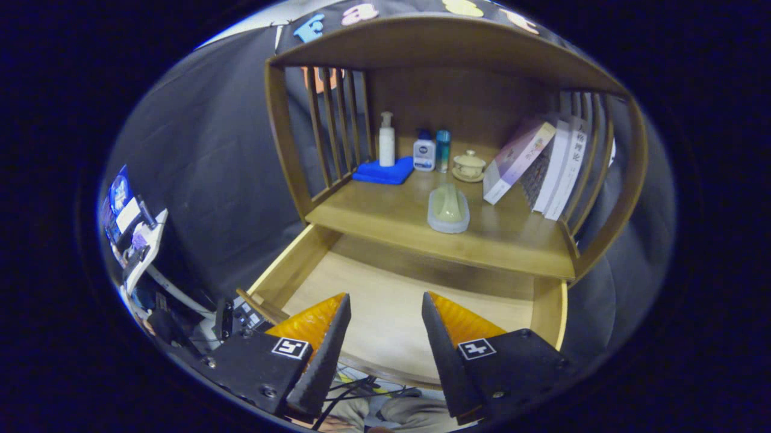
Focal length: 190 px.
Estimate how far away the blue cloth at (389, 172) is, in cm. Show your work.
Actual span ≈ 16.4 cm
Opposite edges: (352, 177), (413, 169)
Apparent span = sqrt((413 - 352)^2 + (177 - 169)^2) = 62 px
Distance = focal length * actual span / apparent span = 190 * 16.4 / 62 = 50.3 cm
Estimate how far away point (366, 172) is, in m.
0.486
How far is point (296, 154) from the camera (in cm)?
31.1
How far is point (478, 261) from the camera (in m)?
0.260
